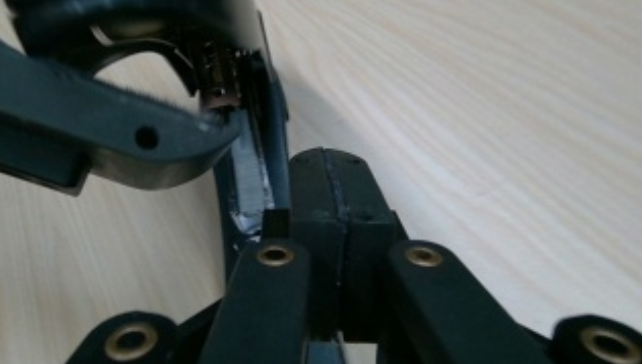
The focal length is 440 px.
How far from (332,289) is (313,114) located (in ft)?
0.66

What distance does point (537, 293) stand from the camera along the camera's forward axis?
0.685 feet

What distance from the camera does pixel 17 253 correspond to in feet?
0.76

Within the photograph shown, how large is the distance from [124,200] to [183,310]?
0.08m

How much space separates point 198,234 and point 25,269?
95 mm

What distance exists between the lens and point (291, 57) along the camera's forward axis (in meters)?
0.30

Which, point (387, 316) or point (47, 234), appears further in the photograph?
point (47, 234)

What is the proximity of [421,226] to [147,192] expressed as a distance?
153 millimetres

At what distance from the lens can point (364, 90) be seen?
28.2 cm

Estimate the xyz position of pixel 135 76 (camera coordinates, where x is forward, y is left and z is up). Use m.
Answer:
(0.302, 0.133, 0.076)

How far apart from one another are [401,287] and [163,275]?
0.18 meters

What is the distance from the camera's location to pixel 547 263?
0.710 ft

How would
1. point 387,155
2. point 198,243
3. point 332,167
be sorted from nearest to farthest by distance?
point 332,167
point 198,243
point 387,155

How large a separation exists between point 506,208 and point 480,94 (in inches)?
3.12

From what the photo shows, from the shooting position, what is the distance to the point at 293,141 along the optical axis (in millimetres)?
263

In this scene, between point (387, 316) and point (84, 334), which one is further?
point (84, 334)

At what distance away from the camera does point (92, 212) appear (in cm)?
24.3

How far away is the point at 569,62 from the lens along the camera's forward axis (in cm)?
28.6

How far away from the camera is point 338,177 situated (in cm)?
10.1

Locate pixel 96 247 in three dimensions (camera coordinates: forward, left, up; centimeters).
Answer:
(23.2, 12.2, -3.5)

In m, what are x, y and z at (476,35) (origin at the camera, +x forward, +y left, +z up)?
(0.304, -0.105, 0.100)

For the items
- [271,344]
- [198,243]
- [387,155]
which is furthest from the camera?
[387,155]

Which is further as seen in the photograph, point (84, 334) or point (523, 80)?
point (523, 80)
